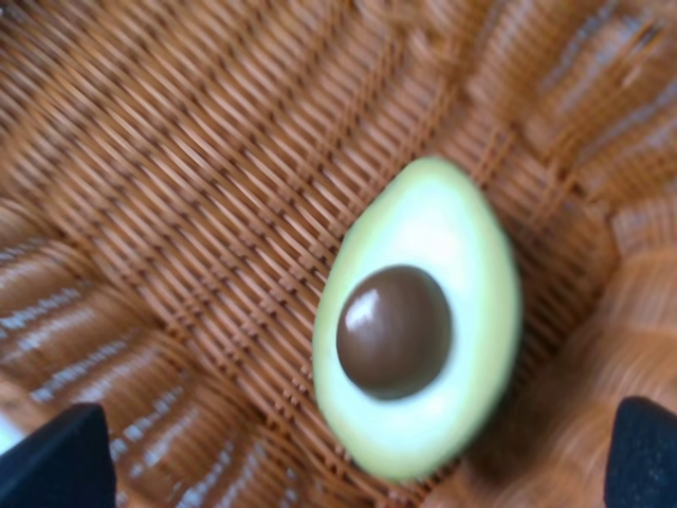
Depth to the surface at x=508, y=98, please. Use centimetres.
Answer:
About 22.7 cm.
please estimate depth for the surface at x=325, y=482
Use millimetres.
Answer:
About 242 mm.
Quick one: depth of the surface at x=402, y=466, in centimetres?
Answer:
About 19.8 cm.
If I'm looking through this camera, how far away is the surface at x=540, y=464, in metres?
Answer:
About 0.201 m.
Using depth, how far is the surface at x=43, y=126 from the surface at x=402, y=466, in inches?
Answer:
About 7.9 in.
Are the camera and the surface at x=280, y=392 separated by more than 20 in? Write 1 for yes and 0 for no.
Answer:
0
